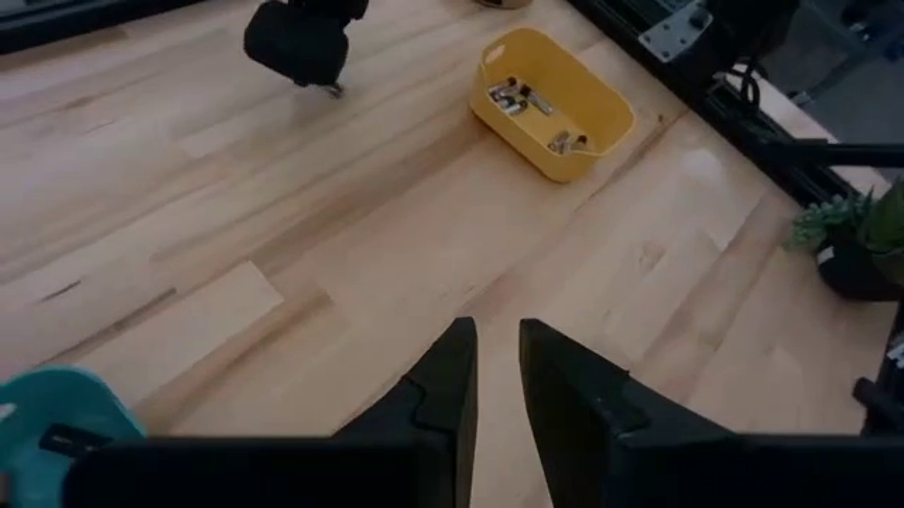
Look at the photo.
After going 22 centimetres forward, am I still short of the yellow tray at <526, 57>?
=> Yes.
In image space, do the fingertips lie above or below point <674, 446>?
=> Above.
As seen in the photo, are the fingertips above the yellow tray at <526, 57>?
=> No.
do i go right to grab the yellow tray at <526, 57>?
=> Yes.
